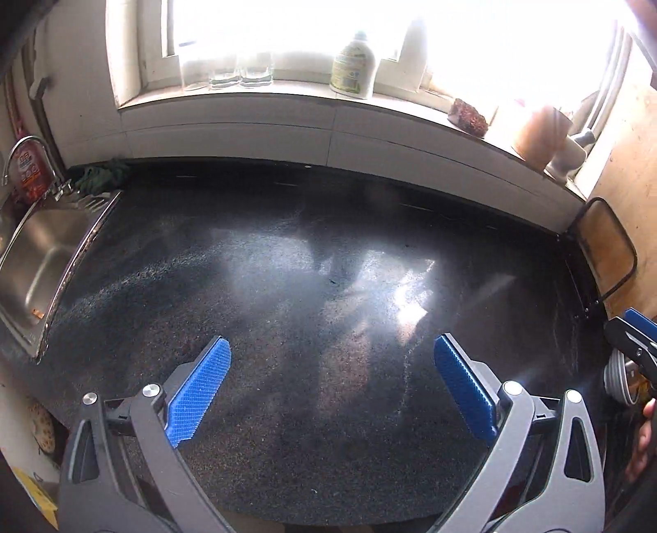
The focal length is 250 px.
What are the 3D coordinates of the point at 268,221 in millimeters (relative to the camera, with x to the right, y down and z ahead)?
(-98, -72, 394)

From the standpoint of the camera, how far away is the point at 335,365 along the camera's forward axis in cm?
27.9

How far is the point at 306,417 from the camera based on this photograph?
23.9 cm

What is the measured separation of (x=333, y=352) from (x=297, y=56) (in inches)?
19.00

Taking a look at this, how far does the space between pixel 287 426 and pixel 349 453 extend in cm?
7.4

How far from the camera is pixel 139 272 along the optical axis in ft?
0.99

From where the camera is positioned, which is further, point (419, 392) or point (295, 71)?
point (295, 71)

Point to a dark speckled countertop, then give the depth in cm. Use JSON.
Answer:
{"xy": [328, 328], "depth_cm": 30.5}

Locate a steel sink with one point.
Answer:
(37, 262)

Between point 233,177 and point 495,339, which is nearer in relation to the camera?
point 495,339

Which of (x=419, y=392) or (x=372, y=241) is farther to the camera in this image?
(x=372, y=241)

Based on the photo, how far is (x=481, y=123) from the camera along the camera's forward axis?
33.5 centimetres

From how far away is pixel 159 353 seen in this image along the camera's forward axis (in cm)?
24.7

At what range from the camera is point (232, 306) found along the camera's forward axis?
303mm

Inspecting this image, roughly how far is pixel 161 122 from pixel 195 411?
0.51 metres

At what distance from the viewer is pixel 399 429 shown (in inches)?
9.43

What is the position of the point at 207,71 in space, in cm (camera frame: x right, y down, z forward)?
(-22.0, -35.1, 31.3)

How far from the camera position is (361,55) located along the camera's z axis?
0.917ft

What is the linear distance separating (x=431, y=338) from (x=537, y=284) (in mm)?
330
